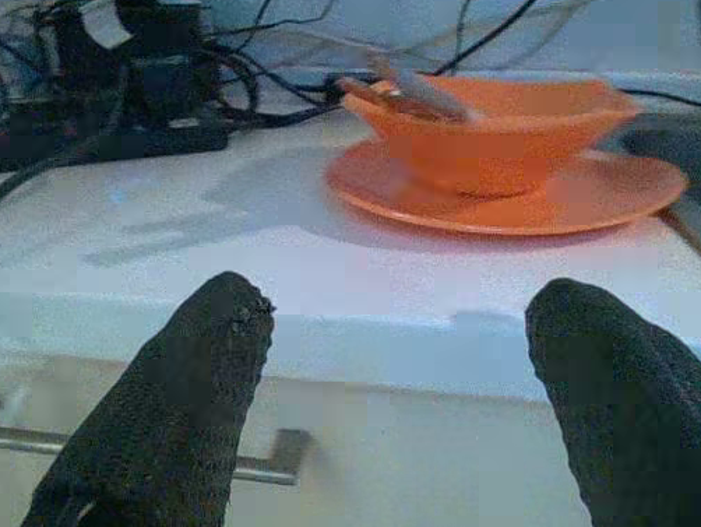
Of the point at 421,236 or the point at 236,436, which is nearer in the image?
the point at 236,436

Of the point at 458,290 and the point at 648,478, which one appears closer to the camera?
the point at 648,478

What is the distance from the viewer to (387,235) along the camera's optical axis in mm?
340

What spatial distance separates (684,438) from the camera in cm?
6.2

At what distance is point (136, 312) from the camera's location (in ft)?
0.908

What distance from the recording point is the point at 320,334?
26.1 cm

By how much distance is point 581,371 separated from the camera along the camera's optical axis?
85 mm

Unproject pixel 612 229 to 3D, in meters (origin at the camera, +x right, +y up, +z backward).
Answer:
(0.159, 0.020, -0.343)

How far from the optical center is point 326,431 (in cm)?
28.7

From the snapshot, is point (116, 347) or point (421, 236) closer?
point (116, 347)

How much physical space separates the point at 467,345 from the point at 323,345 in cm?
6.5

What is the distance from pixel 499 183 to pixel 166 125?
29.5cm

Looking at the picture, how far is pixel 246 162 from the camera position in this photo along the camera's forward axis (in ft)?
1.593

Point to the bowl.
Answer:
(500,130)

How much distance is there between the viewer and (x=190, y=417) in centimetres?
6.9

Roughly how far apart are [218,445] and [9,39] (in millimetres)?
735

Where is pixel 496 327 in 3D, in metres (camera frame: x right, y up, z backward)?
(0.065, -0.029, -0.250)

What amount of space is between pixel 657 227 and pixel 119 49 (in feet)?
1.844
